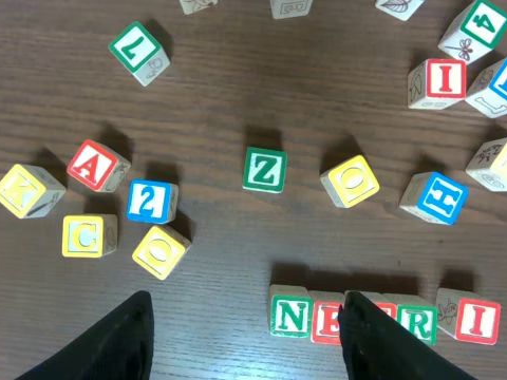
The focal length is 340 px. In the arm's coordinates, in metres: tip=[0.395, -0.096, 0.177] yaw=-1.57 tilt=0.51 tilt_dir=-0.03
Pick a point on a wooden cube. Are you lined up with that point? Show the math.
Wooden cube: at (437, 79)
Going straight down, the gripper lands at: (239, 245)
Offset right in the image ≈ 0.146 m
Offset up in the image ≈ 0.126 m
Image right, in the arm's axes = (cos(yaw), sin(yaw)) = (cos(-1.57), sin(-1.57)) = (0.001, -1.000)
Image up, in the arm's axes = (-sin(yaw), cos(yaw)) = (1.000, 0.001)
Move = offset right * image right + offset up * image up = 0.146 * (0.001, -1.000) + 0.126 * (1.000, 0.001) = (0.126, -0.146) m
Target = tip + move = (0.395, -0.096) + (0.126, -0.146) = (0.521, -0.242) m
Distance to move = sqrt(0.126^2 + (-0.146)^2) = 0.193 m
Lined up (within 0.02 m)? 0.193 >= 0.02, so no
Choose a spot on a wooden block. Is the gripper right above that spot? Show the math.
Wooden block: at (468, 312)
Going straight down, the gripper lands at: (239, 245)
Offset right in the image ≈ 0.167 m
Offset up in the image ≈ -0.045 m
Image right, in the arm's axes = (cos(yaw), sin(yaw)) = (cos(-1.57), sin(-1.57)) = (0.001, -1.000)
Image up, in the arm's axes = (-sin(yaw), cos(yaw)) = (1.000, 0.001)
Move = offset right * image right + offset up * image up = 0.167 * (0.001, -1.000) + (-0.045) * (1.000, 0.001) = (-0.045, -0.167) m
Target = tip + move = (0.395, -0.096) + (-0.045, -0.167) = (0.350, -0.263) m
Distance to move = sqrt((-0.045)^2 + (-0.167)^2) = 0.173 m
Lined up (within 0.02 m)? 0.173 >= 0.02, so no
